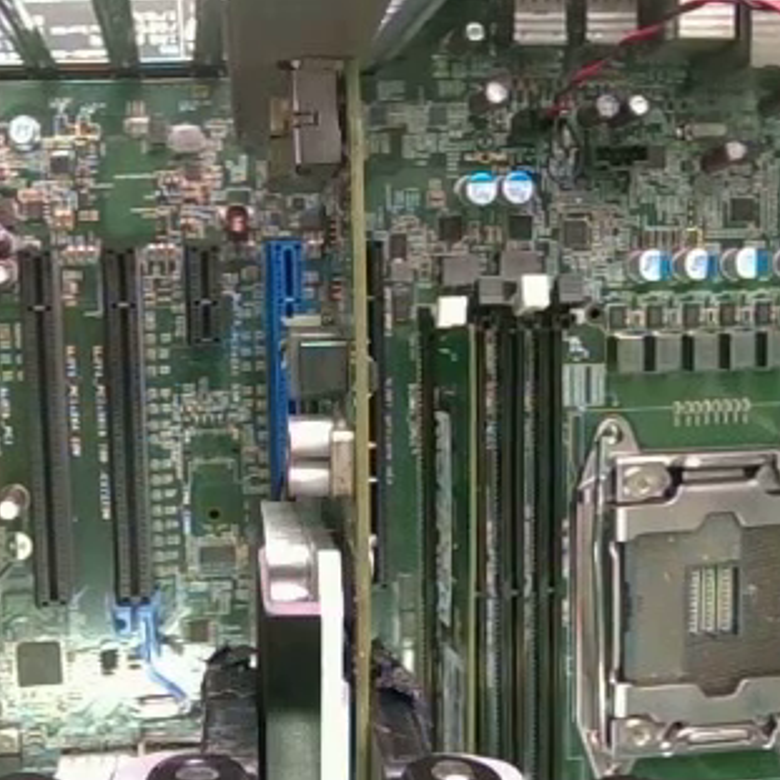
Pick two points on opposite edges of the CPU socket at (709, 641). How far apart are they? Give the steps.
True size ≈ 8.4 cm
Endpoints: (705, 449), (712, 750)
Size in pixels = sqrt((712 - 705)^2 + (750 - 449)^2) = 301 px
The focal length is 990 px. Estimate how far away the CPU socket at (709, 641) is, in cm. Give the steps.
Distance = focal length * true size / size in pixels = 990 * 8.4 / 301 = 27.6 cm
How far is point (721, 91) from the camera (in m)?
0.259
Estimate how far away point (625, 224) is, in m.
0.260
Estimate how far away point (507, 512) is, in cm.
26.1
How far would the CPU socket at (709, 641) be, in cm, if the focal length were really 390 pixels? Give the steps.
Distance = focal length * true size / size in pixels = 390 * 8.4 / 301 = 10.9 cm
